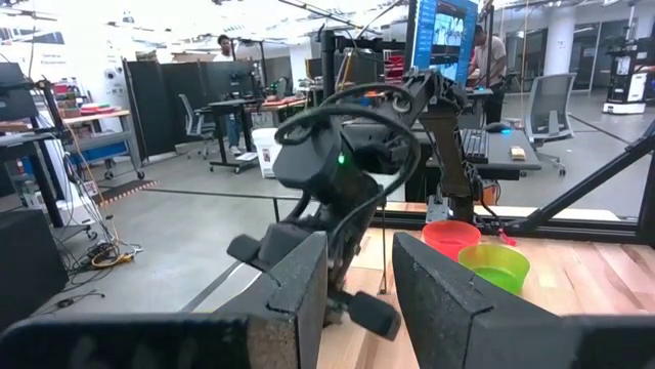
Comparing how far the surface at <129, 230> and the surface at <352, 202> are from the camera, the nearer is the surface at <352, 202>.
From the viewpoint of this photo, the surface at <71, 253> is 2.72 m away.
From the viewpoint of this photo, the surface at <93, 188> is 3.48 m away.
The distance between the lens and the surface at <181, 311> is 2.04 m.
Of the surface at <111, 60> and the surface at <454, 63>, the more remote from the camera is the surface at <111, 60>.
